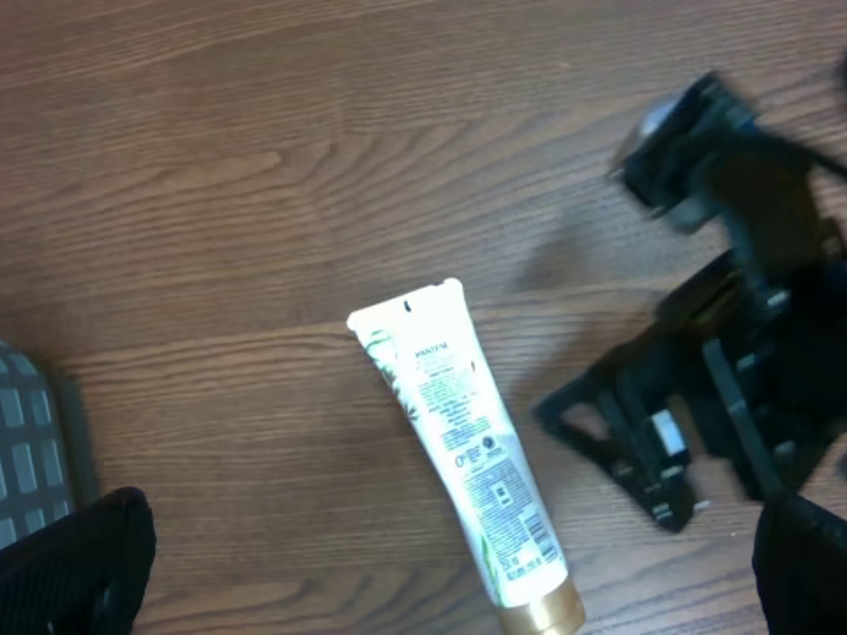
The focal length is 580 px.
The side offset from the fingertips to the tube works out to 20 mm to the left.
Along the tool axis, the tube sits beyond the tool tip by 236 mm.
